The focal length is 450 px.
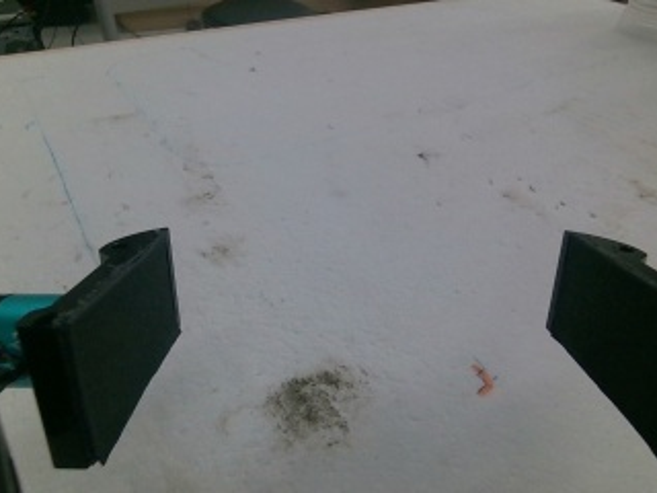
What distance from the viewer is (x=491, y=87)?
329 millimetres

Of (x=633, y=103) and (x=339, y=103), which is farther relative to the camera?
(x=633, y=103)

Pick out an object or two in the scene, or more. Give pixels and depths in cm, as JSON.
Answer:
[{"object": "small orange scrap", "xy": [485, 378], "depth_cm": 14.4}]

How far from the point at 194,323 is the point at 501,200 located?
0.156 m

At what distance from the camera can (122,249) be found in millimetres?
89

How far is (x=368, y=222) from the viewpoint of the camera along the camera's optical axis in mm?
200

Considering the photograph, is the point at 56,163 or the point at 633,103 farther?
the point at 633,103

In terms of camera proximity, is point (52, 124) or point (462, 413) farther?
point (52, 124)

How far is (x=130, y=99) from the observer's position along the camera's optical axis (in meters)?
0.276

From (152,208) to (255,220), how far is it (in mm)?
47

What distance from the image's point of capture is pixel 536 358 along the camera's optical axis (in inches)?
5.95

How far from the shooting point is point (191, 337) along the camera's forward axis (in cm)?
14.8

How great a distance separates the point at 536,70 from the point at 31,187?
1.195 feet

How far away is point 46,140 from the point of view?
0.235m

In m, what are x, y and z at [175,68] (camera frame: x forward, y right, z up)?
(0.318, -0.110, 0.128)

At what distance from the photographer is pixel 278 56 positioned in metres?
0.350

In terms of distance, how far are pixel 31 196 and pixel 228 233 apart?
0.094 m

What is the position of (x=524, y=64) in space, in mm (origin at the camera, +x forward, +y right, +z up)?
(372, 163, 152)
